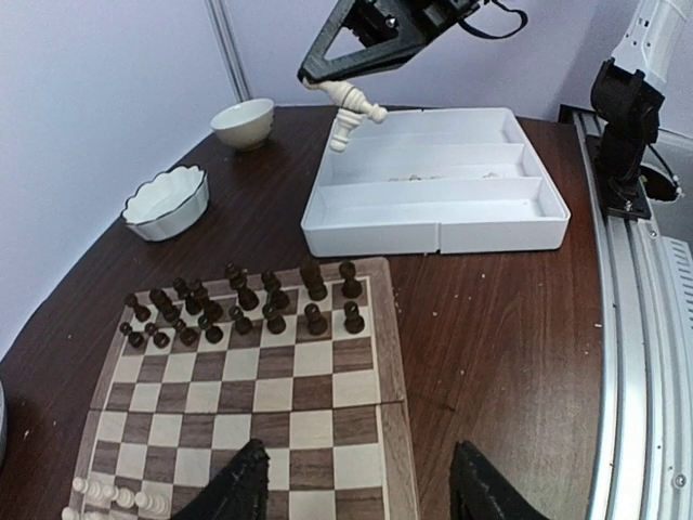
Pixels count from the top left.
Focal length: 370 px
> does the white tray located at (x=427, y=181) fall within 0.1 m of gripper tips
no
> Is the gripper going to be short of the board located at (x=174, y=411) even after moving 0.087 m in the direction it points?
yes
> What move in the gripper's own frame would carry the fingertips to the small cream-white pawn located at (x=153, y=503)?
left by 0.150 m, down by 0.150 m, forward by 0.048 m
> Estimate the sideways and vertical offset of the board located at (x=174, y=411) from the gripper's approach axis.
left by 0.150 m, down by 0.122 m
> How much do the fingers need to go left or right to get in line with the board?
left by 0.150 m
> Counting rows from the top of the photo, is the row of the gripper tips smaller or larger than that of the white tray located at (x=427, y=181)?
larger
